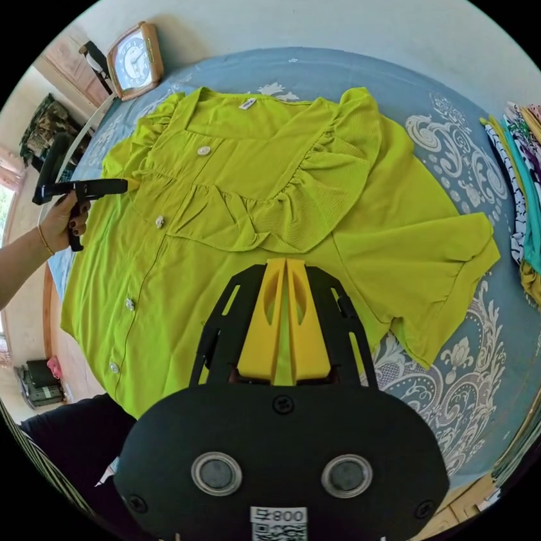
Which is nearest the camera out of the surface at (175,231) and the surface at (357,215)? Tell me briefly.
The surface at (357,215) sits closer.
Which is nearest the camera out of the surface at (309,210) and the surface at (171,273)? Tell me briefly.
The surface at (309,210) sits closer.
Which is nearest the camera out of the surface at (286,213) and the surface at (227,116)? Tell me briefly.
The surface at (286,213) sits closer.
Any idea how far the surface at (309,210) is from the surface at (171,273) (centimetres)? Round it. Tell me briefly.
Best guess: 24 centimetres.
What's the camera depth reading for the surface at (221,241) (centimetres)? Round it. Tell me briefly.
27 centimetres, roughly.
If you stretched a string from the surface at (286,213) straight to the surface at (175,231), how long would it be (centimetres)? Round it. Tell me briefly.
roughly 20 centimetres
